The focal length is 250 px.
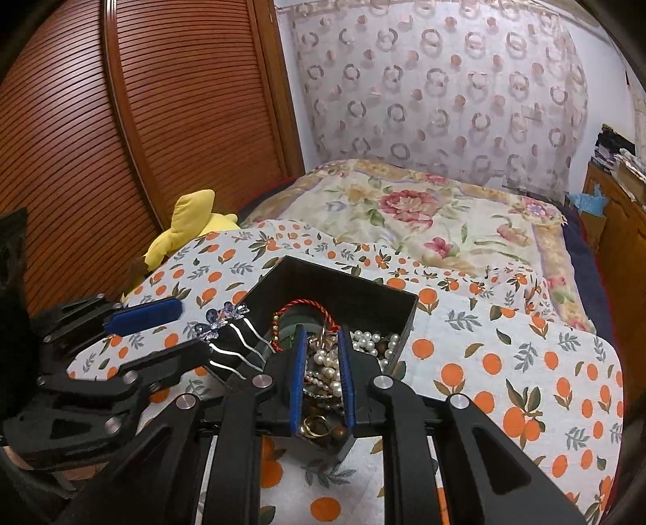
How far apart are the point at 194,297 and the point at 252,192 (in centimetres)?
89.5

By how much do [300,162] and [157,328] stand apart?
2.125 meters

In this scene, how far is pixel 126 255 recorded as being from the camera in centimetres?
65.4

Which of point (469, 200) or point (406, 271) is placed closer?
point (406, 271)

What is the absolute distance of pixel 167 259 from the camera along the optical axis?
1.748 feet

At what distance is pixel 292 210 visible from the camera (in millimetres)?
924

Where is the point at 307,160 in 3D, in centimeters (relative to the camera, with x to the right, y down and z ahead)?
(-13.6, -106.9, 220.8)

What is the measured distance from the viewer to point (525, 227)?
74.3 cm

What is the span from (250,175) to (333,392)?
3.563 feet

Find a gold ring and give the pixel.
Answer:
(313,423)

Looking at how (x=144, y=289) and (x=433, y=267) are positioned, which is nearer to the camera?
(x=144, y=289)

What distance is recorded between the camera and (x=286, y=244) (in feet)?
2.074

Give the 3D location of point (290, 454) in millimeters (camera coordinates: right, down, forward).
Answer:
(-24, 138, 151)

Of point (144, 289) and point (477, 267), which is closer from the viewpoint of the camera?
point (144, 289)

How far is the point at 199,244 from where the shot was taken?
0.397 metres

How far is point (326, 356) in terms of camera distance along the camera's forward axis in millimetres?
184

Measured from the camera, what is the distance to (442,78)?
1.191 metres

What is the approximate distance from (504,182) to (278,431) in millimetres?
2111
